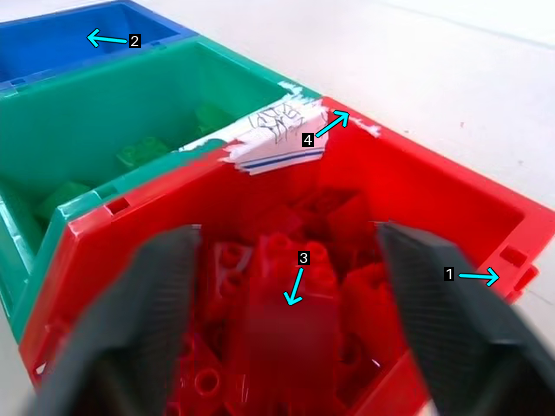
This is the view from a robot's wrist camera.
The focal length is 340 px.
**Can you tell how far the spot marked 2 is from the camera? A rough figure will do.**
roughly 302 mm

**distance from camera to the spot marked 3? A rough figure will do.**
roughly 121 mm

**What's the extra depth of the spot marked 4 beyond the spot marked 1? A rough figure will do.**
roughly 67 mm

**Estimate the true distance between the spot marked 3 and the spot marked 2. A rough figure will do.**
roughly 309 mm

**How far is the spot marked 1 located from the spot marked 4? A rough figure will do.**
roughly 103 mm

